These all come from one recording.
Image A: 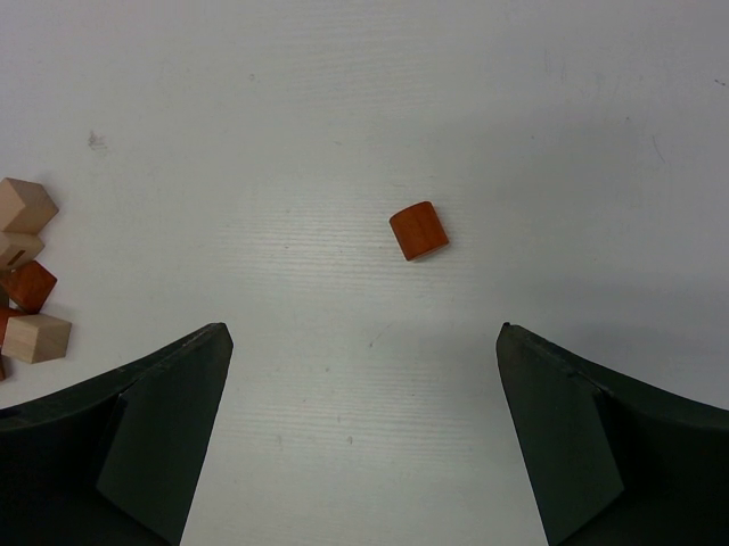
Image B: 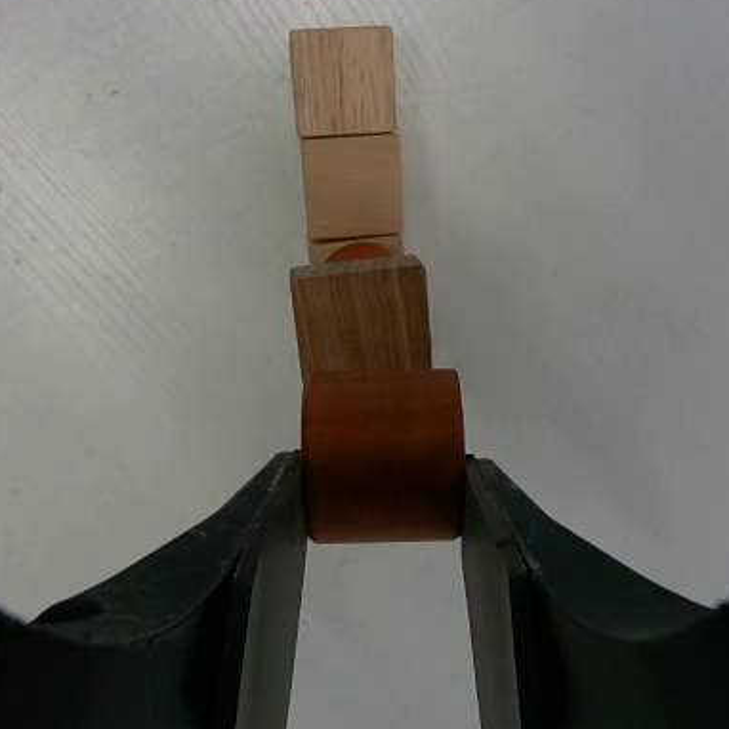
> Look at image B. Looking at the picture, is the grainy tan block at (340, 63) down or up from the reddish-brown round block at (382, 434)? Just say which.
Up
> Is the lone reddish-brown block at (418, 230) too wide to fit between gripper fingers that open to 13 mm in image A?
Yes
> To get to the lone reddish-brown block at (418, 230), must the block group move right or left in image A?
Right
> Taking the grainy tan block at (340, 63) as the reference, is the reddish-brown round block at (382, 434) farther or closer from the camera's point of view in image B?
Closer
